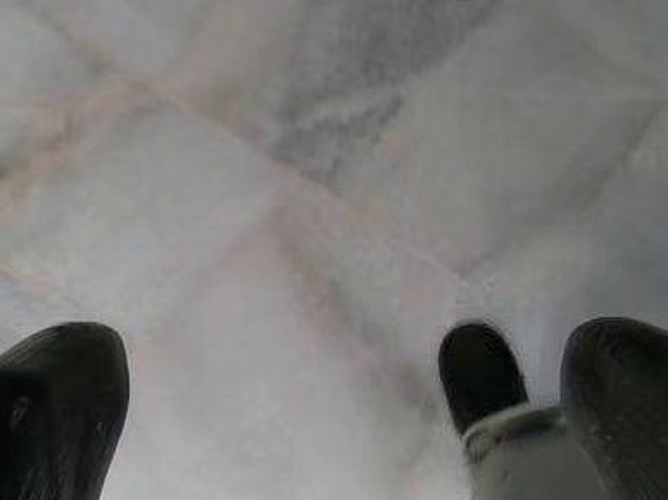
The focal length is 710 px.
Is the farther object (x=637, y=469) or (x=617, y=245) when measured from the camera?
(x=617, y=245)

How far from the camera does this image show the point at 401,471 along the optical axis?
0.654m

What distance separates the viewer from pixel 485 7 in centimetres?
69.5

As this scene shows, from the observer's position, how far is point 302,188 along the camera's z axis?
0.687 metres

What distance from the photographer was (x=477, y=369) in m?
0.636

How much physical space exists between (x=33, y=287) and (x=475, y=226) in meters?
0.442

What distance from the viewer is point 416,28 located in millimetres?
697

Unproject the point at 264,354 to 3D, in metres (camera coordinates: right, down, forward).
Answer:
(-0.068, 0.102, 0.673)

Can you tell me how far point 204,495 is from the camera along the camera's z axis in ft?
2.171

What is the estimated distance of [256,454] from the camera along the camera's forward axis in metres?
0.663

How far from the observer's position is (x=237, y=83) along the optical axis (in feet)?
2.299

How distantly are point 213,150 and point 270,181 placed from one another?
0.065m

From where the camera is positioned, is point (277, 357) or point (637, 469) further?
point (277, 357)

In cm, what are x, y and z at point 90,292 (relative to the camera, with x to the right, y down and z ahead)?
(-24.5, 4.3, 68.9)

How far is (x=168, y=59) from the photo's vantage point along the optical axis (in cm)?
70.8

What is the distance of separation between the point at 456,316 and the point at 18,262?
0.441m

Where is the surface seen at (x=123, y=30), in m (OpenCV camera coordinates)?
(-0.214, -0.222, 0.714)

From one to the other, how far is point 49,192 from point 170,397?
0.243 metres

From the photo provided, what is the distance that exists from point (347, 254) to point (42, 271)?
12.17 inches

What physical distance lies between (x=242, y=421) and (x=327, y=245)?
0.189m

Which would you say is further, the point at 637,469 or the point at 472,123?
the point at 472,123
